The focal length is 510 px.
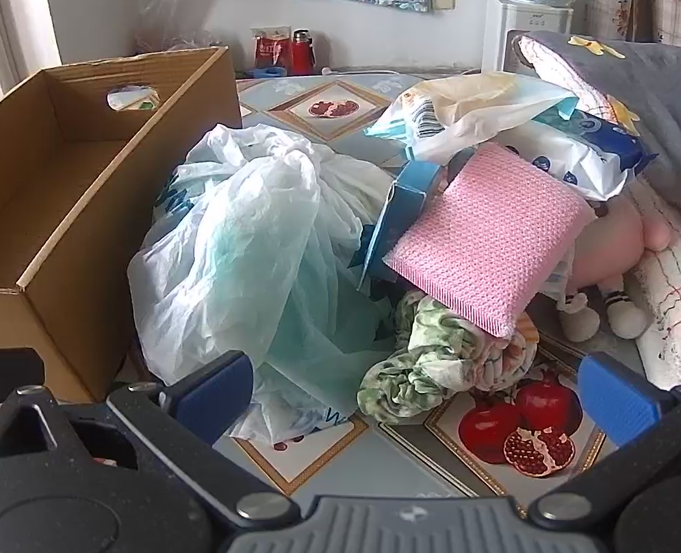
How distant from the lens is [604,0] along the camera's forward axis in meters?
1.405

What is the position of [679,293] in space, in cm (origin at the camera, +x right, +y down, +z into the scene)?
(21.0, 1.4, 26.9)

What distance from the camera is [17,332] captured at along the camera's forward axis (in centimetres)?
27.2

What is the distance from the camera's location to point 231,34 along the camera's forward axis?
1.875 meters

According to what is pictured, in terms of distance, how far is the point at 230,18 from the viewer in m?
1.828

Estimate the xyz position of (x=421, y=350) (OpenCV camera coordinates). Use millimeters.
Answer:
(43, 40, 276)

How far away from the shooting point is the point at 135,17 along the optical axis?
180.8 centimetres

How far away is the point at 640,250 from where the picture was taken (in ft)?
1.004

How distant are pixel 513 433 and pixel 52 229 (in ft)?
1.552

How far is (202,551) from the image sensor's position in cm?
5.3

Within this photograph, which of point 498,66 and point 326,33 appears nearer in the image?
point 498,66

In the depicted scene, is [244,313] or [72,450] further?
[244,313]

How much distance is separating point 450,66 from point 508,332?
5.982 feet

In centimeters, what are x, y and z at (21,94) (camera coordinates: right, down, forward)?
(-41.8, -21.7, 53.3)

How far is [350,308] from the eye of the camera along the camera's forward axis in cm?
31.4

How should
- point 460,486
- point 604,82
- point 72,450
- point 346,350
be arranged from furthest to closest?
point 604,82, point 346,350, point 460,486, point 72,450

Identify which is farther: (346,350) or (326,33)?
(326,33)

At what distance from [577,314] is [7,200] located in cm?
62.8

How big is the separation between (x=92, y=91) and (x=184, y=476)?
610 mm

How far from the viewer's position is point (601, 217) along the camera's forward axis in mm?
301

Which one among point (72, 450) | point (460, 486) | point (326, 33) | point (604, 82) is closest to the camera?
point (72, 450)

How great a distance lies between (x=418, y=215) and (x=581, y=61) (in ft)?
1.396

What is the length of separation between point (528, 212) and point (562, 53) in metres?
0.422
